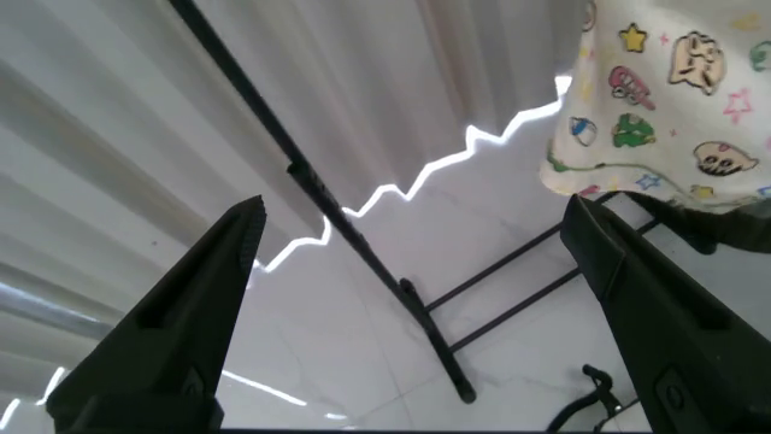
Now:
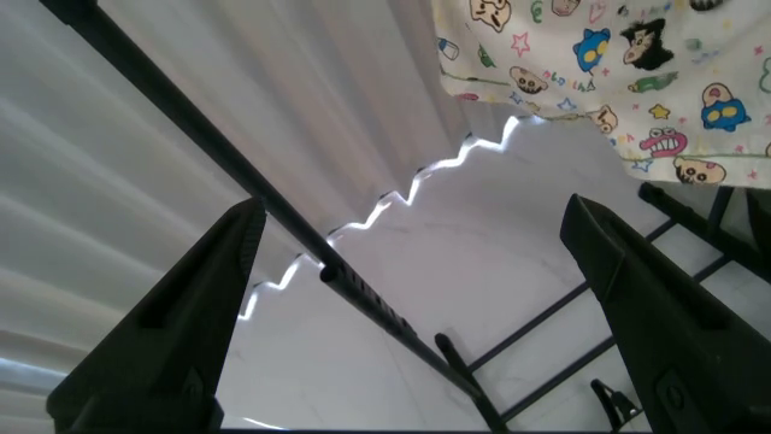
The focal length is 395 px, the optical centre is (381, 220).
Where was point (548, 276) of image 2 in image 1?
[504, 233]
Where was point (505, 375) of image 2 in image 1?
[458, 315]
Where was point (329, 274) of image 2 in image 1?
[293, 168]
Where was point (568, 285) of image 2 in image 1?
[519, 240]
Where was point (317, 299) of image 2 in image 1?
[296, 246]
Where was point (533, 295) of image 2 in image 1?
[489, 249]
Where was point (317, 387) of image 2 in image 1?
[290, 322]
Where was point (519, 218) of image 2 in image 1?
[485, 183]
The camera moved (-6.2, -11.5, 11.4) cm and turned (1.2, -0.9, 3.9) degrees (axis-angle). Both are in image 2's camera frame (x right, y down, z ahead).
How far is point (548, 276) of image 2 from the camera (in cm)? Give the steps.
In image 1: (504, 233)
Lens distortion: small
Without the rotation = (504, 233) rotated by (-1.2, 0.9, -3.9) degrees = (512, 233)
Shift in y = 233 − 276 = -43 px
Pixels from centre = 233 − 220 = 13 px
Depth = (focal length × move down − pixels from centre × move ahead) / shift = (395 × (-11.5) − 13 × 11.4) / (-43) = (-4542.5 − 148.2) / (-43) = -4690.7 / (-43) = 109.1 cm
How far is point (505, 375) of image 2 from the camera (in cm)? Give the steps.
In image 1: (458, 315)
Lens distortion: small
Without the rotation = (458, 315) rotated by (-1.2, 0.9, -3.9) degrees = (472, 318)
Shift in y = 318 − 375 = -57 px
Pixels from centre = 318 − 220 = 98 px
Depth = (focal length × move down − pixels from centre × move ahead) / shift = (395 × (-11.5) − 98 × 11.4) / (-57) = (-4542.5 − 1117.2) / (-57) = -5659.7 / (-57) = 99.3 cm
